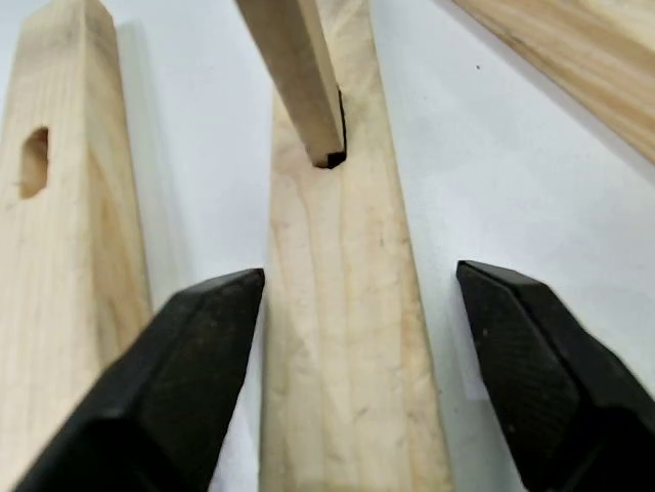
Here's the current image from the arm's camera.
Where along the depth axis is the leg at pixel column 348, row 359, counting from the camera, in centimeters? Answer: 7.6 centimeters
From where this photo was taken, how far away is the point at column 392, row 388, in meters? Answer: 0.071 meters
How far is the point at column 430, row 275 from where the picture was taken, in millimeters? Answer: 103 millimeters
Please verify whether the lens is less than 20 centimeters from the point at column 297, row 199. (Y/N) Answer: Y
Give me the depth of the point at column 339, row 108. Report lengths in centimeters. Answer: 9.3 centimeters
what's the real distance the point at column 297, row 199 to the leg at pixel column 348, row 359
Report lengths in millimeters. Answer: 49 millimeters
